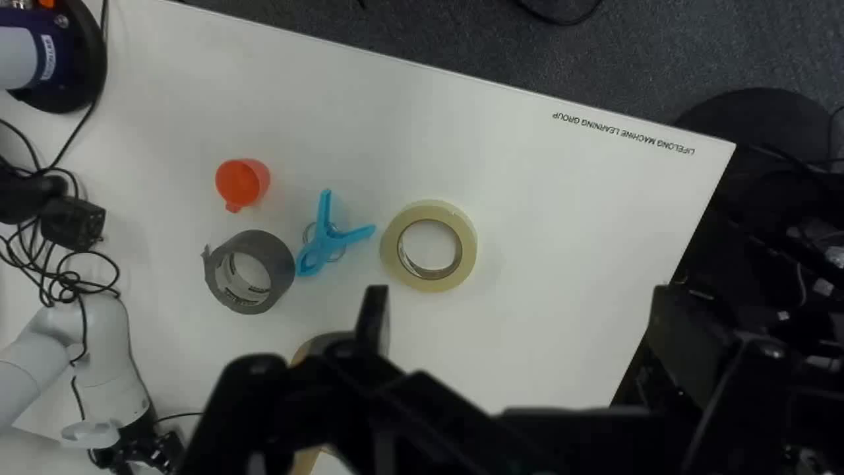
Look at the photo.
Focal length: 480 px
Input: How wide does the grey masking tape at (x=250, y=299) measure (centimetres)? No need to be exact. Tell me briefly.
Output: Approximately 11 centimeters.
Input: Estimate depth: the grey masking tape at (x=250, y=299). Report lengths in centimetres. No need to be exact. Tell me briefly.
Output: I'd estimate 65 centimeters.
